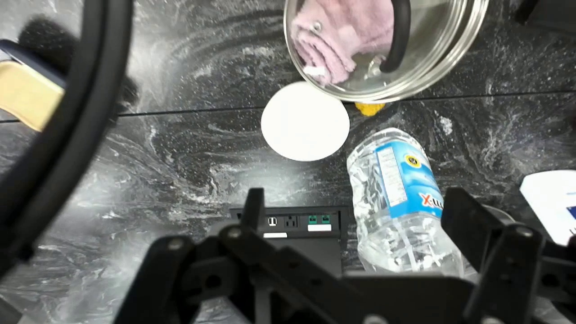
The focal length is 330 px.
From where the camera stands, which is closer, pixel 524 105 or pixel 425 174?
pixel 425 174

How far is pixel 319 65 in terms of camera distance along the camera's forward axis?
12.78 inches

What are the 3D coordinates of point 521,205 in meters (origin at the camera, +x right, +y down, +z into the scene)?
(0.415, 0.078, 0.595)

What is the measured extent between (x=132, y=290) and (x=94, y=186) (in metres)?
0.61

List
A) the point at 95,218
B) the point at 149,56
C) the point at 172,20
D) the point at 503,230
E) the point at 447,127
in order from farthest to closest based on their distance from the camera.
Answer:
the point at 95,218
the point at 447,127
the point at 149,56
the point at 172,20
the point at 503,230

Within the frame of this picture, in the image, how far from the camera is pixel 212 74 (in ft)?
1.49

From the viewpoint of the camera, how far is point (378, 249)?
1.244 feet

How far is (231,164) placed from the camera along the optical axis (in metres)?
0.56

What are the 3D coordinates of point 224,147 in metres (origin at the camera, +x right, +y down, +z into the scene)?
(-0.108, -0.025, 0.537)

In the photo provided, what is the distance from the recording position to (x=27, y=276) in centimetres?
83.4

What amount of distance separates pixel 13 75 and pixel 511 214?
83.3 cm

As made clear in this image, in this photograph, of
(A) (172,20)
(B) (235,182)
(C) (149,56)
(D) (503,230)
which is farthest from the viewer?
(B) (235,182)

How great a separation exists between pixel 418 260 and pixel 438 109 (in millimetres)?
234

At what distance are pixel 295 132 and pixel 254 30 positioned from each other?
141 millimetres

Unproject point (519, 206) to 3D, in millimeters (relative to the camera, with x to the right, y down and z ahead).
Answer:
(413, 79, 597)

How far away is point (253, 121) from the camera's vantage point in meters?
0.50

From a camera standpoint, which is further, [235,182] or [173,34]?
[235,182]

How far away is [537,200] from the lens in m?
0.54

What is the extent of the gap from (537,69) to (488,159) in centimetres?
15.3

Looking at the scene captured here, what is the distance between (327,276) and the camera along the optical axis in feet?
0.28

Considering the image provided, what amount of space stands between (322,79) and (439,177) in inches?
13.04

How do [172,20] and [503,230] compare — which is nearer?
[503,230]

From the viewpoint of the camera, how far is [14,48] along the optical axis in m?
0.40
